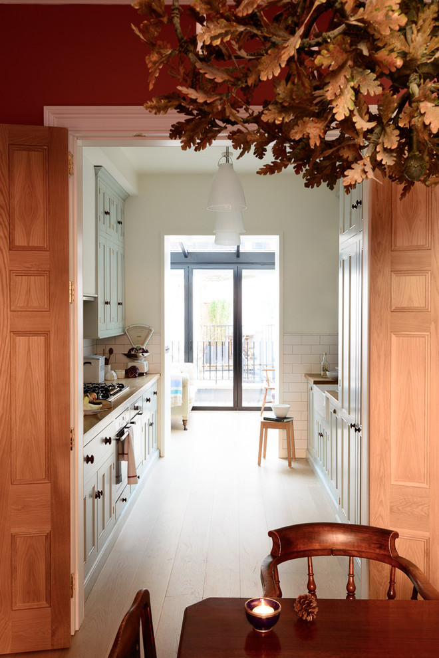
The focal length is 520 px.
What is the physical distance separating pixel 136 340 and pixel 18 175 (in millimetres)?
3764

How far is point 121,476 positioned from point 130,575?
83cm

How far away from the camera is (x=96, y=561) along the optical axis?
3270mm

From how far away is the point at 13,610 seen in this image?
2.45m

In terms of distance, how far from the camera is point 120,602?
2.99 metres

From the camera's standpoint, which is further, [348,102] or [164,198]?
[164,198]

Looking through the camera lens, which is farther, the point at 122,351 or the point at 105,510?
the point at 122,351

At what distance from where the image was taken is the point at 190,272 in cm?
912

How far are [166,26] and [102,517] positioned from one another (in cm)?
284

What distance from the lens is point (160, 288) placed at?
6.13m

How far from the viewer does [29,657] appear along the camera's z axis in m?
2.44

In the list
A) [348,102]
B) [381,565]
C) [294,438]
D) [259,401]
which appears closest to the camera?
[348,102]

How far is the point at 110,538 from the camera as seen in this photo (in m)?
3.67

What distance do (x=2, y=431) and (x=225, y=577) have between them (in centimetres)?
170

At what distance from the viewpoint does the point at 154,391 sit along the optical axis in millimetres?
5785

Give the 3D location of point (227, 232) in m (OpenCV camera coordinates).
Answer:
(0.07, -0.82, 4.49)

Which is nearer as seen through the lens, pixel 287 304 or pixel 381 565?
pixel 381 565

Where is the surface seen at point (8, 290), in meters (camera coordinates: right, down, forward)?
(-0.98, -0.18, 2.43)

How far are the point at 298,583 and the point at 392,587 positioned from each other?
1652 mm

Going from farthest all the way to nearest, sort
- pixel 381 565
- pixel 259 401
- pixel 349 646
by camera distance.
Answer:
pixel 259 401 → pixel 381 565 → pixel 349 646

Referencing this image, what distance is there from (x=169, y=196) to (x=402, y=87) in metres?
5.51

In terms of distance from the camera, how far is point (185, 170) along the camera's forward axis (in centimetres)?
593

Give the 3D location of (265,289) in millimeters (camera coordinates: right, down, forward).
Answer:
(799, -684, 9062)
